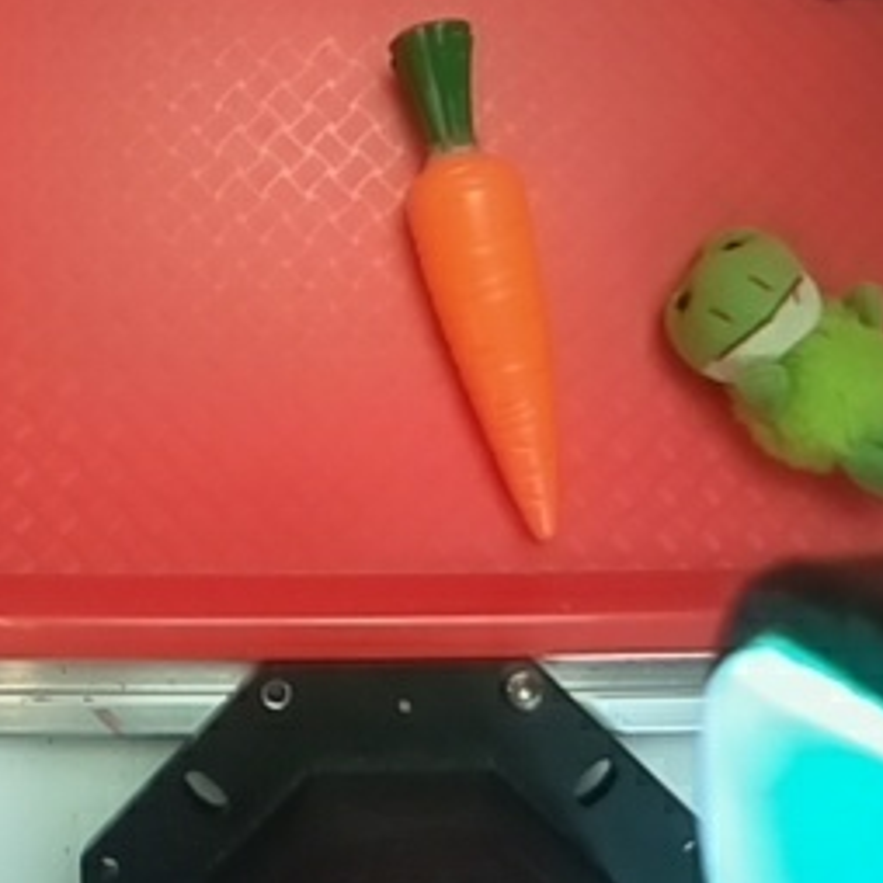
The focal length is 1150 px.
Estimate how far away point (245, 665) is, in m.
0.289
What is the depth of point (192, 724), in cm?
29.0
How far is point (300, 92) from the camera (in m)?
0.300
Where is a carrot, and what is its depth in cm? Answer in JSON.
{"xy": [481, 272], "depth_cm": 28.1}
